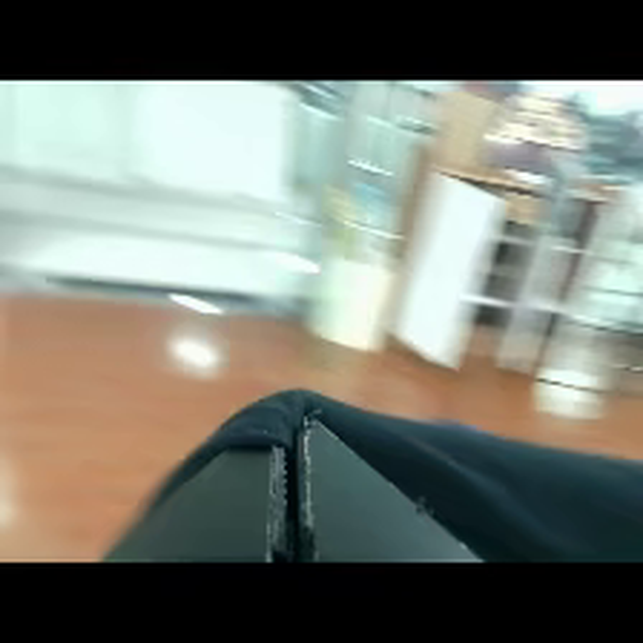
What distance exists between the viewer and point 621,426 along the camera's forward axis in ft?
4.781

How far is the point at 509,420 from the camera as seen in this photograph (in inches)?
54.93
